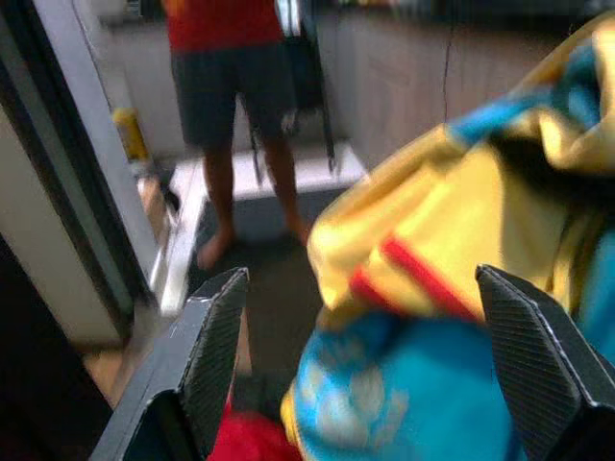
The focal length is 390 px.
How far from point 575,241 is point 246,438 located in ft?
0.940

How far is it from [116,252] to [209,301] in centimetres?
107.8

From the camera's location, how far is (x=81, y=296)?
952mm

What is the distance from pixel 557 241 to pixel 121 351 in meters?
1.108

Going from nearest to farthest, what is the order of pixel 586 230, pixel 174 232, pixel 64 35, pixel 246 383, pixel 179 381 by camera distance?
pixel 179 381 → pixel 586 230 → pixel 246 383 → pixel 64 35 → pixel 174 232

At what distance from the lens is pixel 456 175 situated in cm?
18.1

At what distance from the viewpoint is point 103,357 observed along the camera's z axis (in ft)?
3.341

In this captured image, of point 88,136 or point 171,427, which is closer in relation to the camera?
point 171,427

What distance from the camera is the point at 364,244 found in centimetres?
21.0

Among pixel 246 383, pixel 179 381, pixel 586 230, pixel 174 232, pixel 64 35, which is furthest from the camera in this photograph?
pixel 174 232

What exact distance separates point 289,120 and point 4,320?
102.2 centimetres

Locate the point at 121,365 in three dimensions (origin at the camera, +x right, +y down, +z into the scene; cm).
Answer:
(-49.0, 34.3, 99.7)

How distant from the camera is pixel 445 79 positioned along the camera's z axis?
103.4cm

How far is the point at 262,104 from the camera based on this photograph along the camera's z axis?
1.154 metres

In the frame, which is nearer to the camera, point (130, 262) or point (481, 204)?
point (481, 204)

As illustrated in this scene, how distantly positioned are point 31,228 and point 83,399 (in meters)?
0.643

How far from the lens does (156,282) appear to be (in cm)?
118.9

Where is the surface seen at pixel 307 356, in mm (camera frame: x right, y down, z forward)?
(-4, 86, 269)

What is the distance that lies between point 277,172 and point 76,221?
2.021ft

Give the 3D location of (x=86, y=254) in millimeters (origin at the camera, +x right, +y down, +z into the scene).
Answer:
(-534, 52, 919)

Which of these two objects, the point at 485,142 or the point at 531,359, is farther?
the point at 485,142

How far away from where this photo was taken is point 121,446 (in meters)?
0.059

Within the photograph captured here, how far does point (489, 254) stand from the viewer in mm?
162
